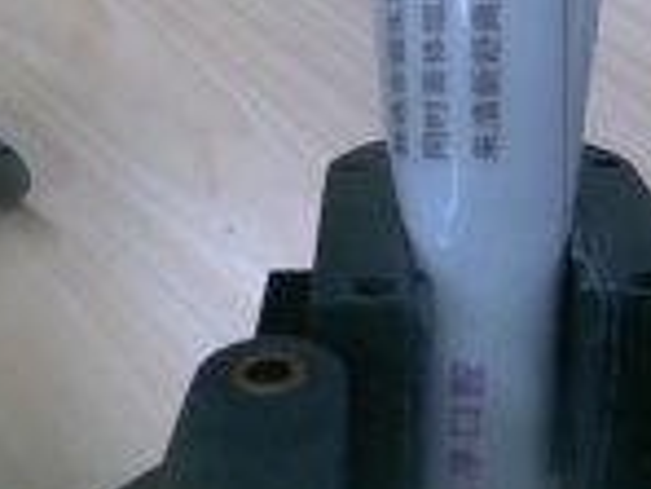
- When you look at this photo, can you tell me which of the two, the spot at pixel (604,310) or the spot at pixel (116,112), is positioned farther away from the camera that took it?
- the spot at pixel (116,112)
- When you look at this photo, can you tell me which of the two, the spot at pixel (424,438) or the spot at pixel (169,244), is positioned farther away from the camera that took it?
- the spot at pixel (169,244)
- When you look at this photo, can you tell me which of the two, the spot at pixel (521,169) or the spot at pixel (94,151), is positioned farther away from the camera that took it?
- the spot at pixel (94,151)
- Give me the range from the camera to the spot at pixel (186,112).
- approx. 302 mm
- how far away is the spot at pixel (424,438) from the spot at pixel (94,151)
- approx. 231 mm
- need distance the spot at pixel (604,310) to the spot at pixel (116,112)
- approx. 251 mm
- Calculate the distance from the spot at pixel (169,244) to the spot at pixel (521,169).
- approx. 204 mm
